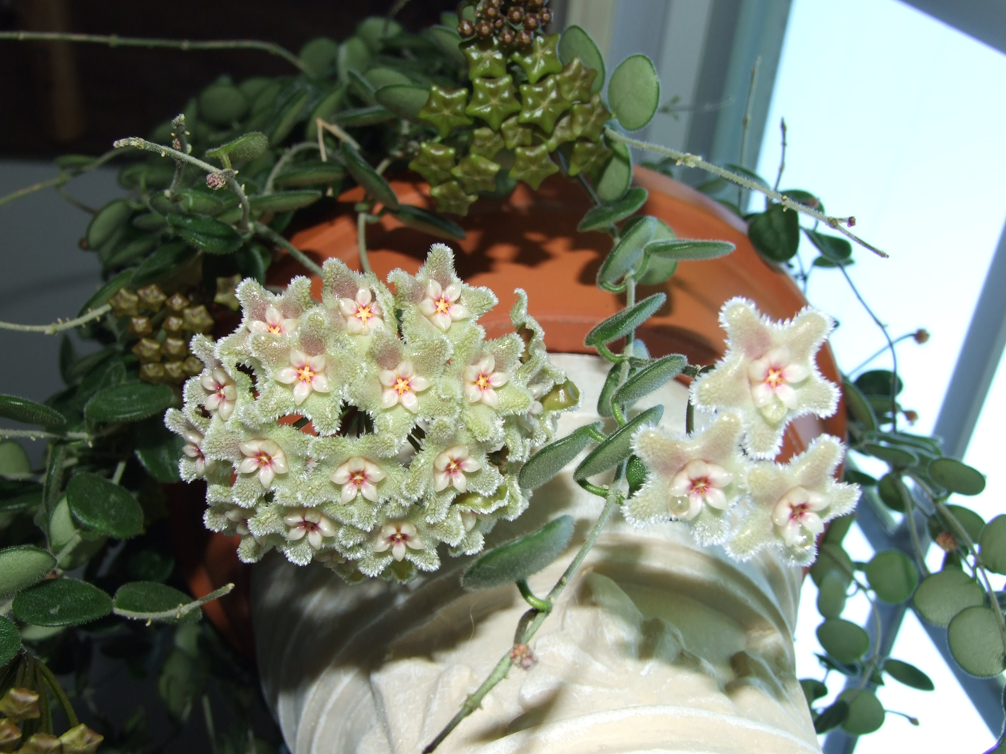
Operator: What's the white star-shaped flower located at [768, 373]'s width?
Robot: 0.017m
